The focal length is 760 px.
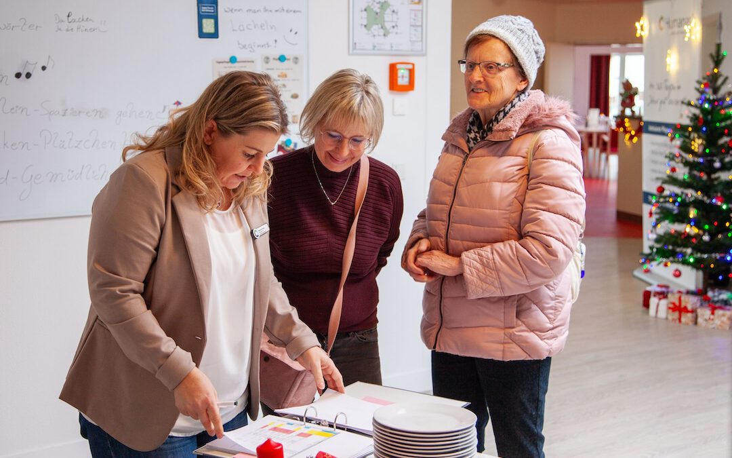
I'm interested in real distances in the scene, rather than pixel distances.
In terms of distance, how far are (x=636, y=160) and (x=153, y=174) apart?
9.46 metres

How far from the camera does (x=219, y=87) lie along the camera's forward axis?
1641mm

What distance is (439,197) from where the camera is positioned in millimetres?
2291

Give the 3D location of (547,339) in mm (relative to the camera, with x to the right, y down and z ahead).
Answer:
(524, 319, 2199)

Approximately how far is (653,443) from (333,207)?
7.74 ft

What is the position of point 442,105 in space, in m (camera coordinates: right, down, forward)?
(0.41, -0.67, 4.12)

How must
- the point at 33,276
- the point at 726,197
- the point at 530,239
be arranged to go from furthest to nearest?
the point at 726,197, the point at 33,276, the point at 530,239

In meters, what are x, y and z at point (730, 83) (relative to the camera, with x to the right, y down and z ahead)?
(3.18, -1.27, 6.62)

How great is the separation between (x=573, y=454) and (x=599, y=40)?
9.39 m

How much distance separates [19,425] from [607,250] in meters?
6.70

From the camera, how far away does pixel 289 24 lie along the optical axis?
3.66m

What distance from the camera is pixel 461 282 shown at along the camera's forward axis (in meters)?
2.24

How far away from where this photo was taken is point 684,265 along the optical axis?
19.8ft

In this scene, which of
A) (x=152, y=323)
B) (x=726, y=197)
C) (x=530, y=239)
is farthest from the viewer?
(x=726, y=197)

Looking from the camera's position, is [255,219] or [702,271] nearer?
[255,219]

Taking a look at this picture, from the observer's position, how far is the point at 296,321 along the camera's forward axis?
6.21 ft

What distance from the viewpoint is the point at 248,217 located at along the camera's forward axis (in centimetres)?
178

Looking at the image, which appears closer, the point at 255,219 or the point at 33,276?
the point at 255,219

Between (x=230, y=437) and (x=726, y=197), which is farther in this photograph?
(x=726, y=197)

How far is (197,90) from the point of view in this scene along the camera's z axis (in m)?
3.47

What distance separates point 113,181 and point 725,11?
21.4ft

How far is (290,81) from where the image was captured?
12.2 feet

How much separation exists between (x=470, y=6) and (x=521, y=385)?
9014 millimetres
